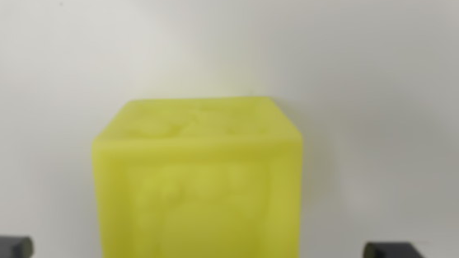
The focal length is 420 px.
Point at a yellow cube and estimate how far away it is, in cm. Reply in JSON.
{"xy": [198, 176], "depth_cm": 11.0}
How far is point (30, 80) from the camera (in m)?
0.155
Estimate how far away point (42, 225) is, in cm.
17.0
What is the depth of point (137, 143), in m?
0.108
